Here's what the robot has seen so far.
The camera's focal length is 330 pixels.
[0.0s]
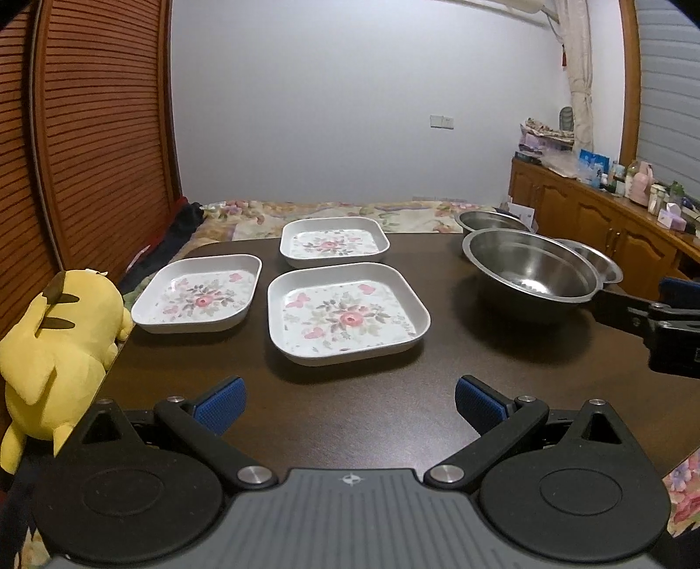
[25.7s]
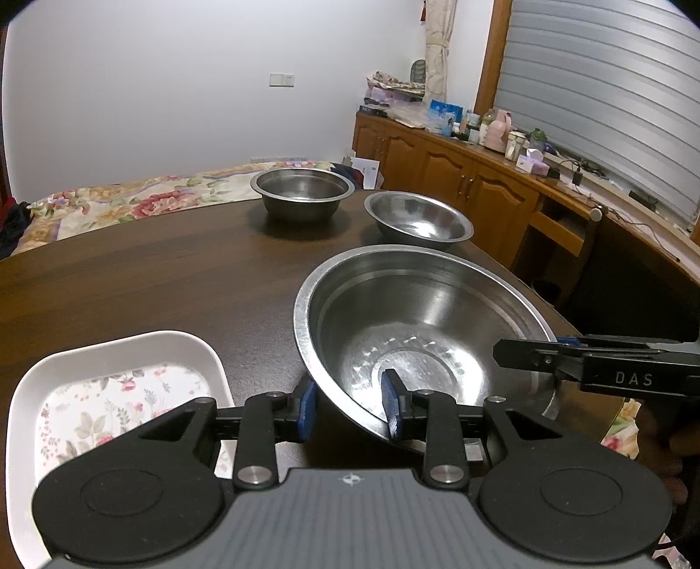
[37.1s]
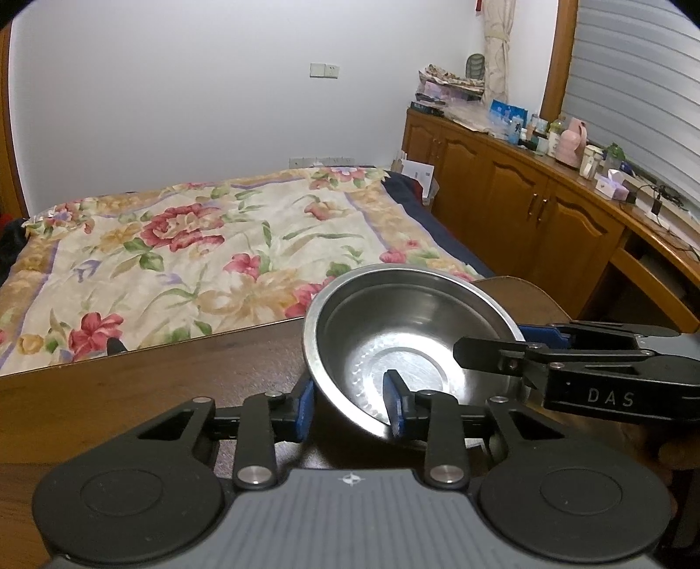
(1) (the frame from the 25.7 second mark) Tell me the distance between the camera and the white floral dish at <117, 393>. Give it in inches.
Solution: About 6.2 inches from the camera.
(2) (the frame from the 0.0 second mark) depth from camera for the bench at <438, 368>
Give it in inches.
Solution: I'd say 10.8 inches.
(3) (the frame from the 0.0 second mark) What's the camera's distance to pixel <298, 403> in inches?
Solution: Roughly 9.5 inches from the viewpoint.
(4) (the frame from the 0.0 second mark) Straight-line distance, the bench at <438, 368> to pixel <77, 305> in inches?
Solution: Approximately 27.4 inches.
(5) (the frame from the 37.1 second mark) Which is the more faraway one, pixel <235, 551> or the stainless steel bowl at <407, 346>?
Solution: The farther one is the stainless steel bowl at <407, 346>.
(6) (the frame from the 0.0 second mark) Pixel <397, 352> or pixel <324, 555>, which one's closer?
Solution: Pixel <324, 555> is closest.
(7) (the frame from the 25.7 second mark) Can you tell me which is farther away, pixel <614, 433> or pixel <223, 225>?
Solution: Looks like pixel <614, 433>.
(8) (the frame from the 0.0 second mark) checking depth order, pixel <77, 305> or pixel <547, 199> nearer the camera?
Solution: Pixel <77, 305>, it seems.
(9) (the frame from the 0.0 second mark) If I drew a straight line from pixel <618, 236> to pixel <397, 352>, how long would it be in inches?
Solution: About 60.8 inches.
